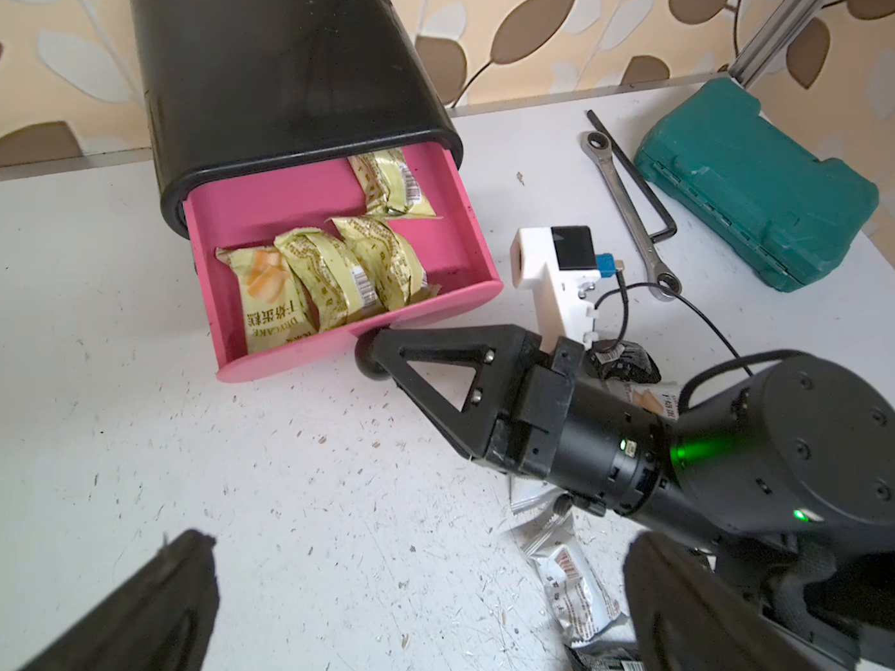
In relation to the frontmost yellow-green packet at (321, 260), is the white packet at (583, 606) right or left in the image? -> right
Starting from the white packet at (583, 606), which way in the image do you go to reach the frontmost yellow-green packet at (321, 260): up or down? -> up
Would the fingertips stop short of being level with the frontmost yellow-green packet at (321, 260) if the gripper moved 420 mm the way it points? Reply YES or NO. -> NO
